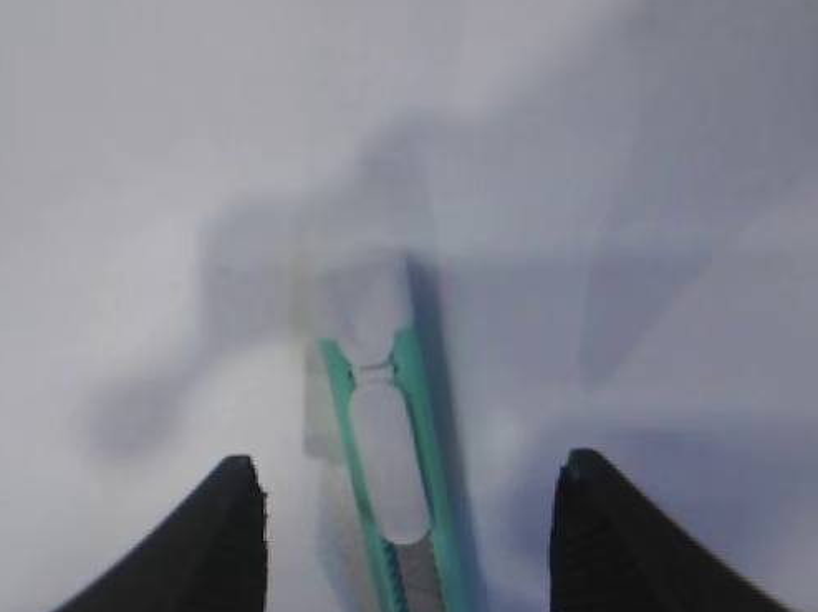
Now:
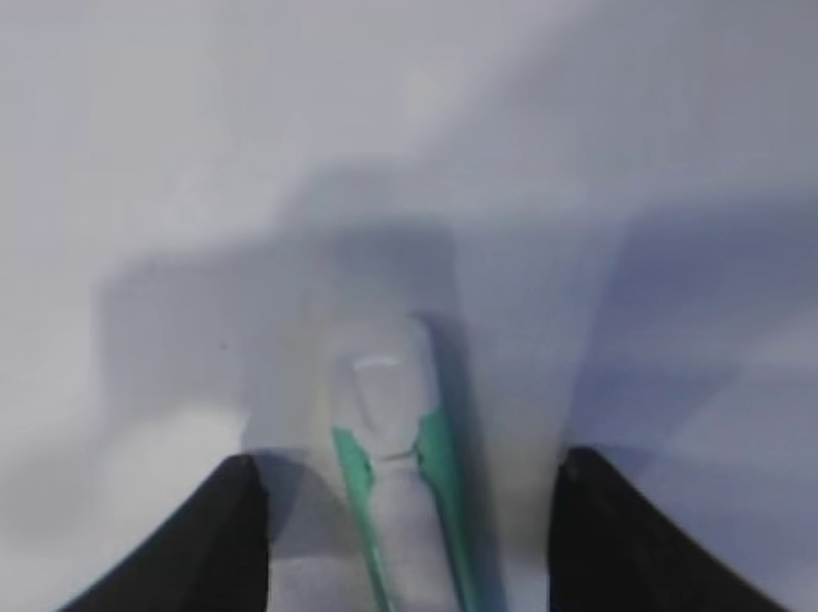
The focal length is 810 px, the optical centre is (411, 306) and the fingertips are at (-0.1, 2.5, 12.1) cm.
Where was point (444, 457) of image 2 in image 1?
[417, 369]
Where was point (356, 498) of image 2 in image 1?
[340, 404]
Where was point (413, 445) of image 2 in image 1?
[389, 357]
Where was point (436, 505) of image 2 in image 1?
[407, 410]
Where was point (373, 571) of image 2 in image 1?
[355, 474]
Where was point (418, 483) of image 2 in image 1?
[393, 391]
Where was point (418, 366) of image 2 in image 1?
[393, 284]
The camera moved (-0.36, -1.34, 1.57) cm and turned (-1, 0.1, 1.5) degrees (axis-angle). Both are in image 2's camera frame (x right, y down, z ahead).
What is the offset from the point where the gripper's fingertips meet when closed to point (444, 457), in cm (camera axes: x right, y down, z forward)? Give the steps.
Same point in image 1: (417, 369)
Lens distortion: small
Corrected for the turn = (417, 369) rotated by (1, -0.1, -1.5) degrees = (417, 355)
Disparity in y = 355 - 457 = -102 px
Pixels from centre = 355 - 306 = 49 px
Depth = (focal length · move down - pixels from centre · move ahead) / disparity = (810 · (-1.34) - 49 · 1.57) / (-102) = (-1085.4 - 76.93) / (-102) = -1162.33 / (-102) = 11.4 cm
Right of the camera = (x - centre x) · depth / focal length = (444 - 411) · 11.4 / 810 = 0.5 cm
Down from the camera = (y - centre y) · depth / focal length = (457 - 306) · 11.4 / 810 = 2.1 cm
Offset = (right, down, depth) - fingertips = (0.5, 2.1, 11.4) - (-0.1, 2.5, 12.1) = (0.6, -0.4, -0.7) cm
Is that point where the fingertips would close? yes
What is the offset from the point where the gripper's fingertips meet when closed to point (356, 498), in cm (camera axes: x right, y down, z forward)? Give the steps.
Same point in image 1: (340, 404)
Lens distortion: small
Corrected for the turn = (340, 404) rotated by (1, -0.1, -1.5) degrees = (341, 392)
Disparity in y = 392 - 498 = -106 px
Pixels from centre = 392 - 306 = 86 px
Depth = (focal length · move down - pixels from centre · move ahead) / disparity = (810 · (-1.34) - 86 · 1.57) / (-106) = (-1085.4 - 135.02) / (-106) = -1220.42 / (-106) = 11.5 cm
Right of the camera = (x - centre x) · depth / focal length = (356 - 411) · 11.5 / 810 = -0.8 cm
Down from the camera = (y - centre y) · depth / focal length = (498 - 306) · 11.5 / 810 = 2.7 cm
Offset = (right, down, depth) - fingertips = (-0.8, 2.7, 11.5) - (-0.1, 2.5, 12.1) = (-0.7, 0.2, -0.6) cm
Is that point where the fingertips would close? yes
